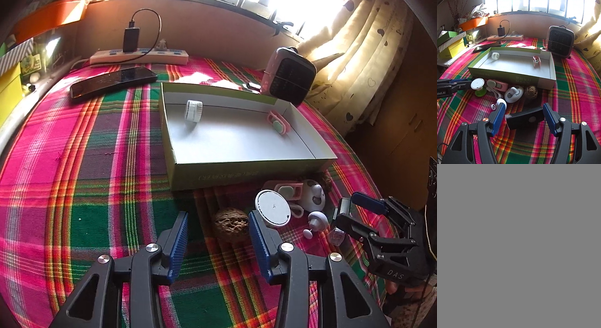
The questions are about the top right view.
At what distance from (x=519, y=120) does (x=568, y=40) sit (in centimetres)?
31.5

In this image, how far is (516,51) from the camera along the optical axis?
28.0 cm

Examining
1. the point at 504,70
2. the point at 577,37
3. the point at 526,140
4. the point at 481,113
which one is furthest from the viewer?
the point at 577,37

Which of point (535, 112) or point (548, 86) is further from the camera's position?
point (548, 86)

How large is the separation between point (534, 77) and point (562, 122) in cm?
11.0

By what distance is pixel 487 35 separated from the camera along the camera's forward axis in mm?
616

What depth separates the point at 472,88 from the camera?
148 mm

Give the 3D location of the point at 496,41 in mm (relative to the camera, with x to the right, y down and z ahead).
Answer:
(-154, -275, 463)

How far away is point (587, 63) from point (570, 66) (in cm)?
17.8

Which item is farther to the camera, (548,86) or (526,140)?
(548,86)

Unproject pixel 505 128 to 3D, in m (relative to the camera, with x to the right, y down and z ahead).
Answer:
(-0.026, 0.084, 0.123)

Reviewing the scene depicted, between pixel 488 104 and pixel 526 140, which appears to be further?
pixel 488 104

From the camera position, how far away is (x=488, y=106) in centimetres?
15.3

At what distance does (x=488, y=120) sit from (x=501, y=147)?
0.248 ft

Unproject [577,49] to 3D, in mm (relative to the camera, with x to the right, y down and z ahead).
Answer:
(432, -249, 425)

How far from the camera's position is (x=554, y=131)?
5.9cm

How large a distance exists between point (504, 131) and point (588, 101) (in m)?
0.22

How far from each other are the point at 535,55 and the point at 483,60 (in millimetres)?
194

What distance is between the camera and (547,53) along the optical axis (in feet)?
0.83

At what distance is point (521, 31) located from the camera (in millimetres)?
533

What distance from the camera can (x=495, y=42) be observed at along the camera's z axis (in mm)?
401

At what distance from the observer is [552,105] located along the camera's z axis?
0.496ft

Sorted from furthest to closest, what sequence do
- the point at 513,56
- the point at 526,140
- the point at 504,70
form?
the point at 513,56 > the point at 504,70 > the point at 526,140
